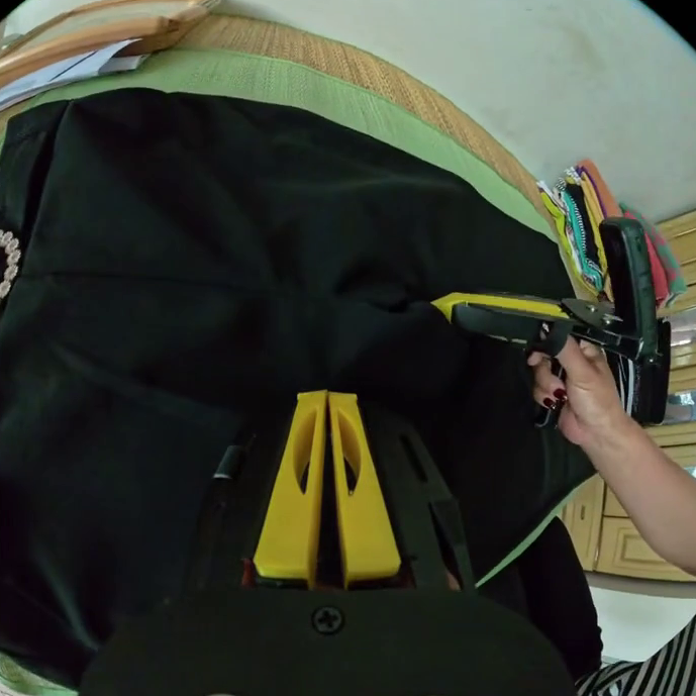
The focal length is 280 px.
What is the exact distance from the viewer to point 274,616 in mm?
36

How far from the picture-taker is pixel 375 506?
2.75 inches

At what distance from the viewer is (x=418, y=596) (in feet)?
0.137

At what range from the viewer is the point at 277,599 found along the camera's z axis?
0.040 metres

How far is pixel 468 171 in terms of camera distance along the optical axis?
47.8 centimetres

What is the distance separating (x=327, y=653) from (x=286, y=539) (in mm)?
31

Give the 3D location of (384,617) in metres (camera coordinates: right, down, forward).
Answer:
(0.008, 0.050, 0.038)

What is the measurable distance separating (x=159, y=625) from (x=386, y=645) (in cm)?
4.6

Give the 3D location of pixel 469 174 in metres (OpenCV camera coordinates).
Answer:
(0.230, -0.338, 0.475)

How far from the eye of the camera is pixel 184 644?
0.027 meters

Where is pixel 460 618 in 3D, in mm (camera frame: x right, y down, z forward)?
(24, 52, 37)

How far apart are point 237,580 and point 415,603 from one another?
1.60 inches

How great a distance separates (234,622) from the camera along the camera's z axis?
34mm

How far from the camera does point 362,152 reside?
30.0 centimetres

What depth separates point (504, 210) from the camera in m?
0.522
